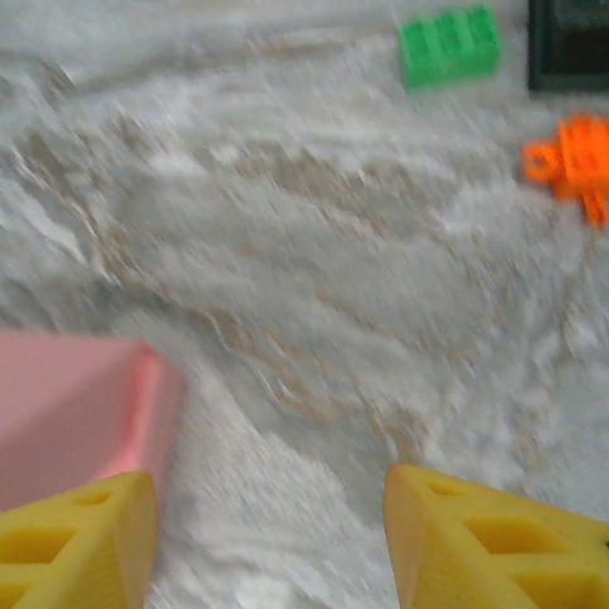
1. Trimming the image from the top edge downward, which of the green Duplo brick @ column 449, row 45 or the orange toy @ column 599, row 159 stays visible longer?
the orange toy
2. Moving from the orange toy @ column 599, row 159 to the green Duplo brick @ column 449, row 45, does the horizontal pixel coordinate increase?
no
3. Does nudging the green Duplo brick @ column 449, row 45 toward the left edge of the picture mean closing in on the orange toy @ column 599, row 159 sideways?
no
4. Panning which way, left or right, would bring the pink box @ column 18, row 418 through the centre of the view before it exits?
left
